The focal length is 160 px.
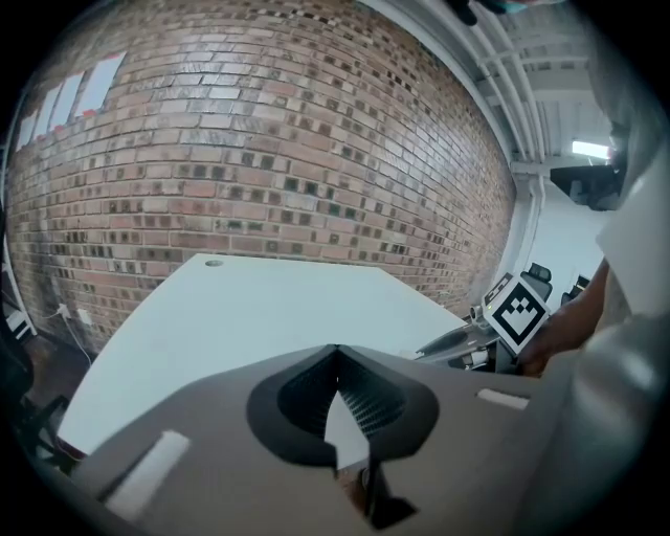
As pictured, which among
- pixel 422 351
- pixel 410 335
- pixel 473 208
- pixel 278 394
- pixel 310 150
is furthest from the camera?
pixel 473 208

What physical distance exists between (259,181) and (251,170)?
0.049 meters

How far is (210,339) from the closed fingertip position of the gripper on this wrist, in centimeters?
21.5

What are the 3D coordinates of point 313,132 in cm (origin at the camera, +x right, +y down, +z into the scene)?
(-7.8, -50.6, 48.3)

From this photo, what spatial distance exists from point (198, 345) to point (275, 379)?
21.4cm

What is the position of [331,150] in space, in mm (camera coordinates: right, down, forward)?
(-11, -456, 533)

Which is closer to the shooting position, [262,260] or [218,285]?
[218,285]

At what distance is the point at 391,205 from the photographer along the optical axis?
0.728 metres

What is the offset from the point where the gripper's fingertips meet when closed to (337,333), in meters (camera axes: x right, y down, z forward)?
(-0.002, 0.071, 0.172)

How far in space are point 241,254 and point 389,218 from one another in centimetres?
69.5

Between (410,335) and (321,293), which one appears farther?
(321,293)

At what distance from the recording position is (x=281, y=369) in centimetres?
6.5

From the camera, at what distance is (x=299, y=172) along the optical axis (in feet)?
1.719

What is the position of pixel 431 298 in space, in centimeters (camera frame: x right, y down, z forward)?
(83.5, 27.4, 121.2)

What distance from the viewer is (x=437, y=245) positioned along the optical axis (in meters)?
0.991

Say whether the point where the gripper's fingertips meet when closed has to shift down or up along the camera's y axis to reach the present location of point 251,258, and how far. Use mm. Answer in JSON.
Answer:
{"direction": "up", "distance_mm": 87}

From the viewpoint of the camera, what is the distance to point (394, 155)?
0.637 metres

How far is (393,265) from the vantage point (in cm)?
87.3

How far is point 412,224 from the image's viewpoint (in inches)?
32.70

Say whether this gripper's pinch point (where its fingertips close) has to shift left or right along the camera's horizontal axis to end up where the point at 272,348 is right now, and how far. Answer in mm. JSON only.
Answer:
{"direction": "left", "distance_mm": 101}

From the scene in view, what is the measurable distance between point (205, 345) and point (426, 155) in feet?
3.788

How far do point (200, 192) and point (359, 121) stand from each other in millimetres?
677

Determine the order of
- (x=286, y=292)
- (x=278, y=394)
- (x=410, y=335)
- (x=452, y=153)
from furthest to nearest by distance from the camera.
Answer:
(x=452, y=153), (x=286, y=292), (x=410, y=335), (x=278, y=394)

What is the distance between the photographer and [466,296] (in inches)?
63.72

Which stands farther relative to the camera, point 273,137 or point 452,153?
point 452,153

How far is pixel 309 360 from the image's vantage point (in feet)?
0.261

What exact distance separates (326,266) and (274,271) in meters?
0.224
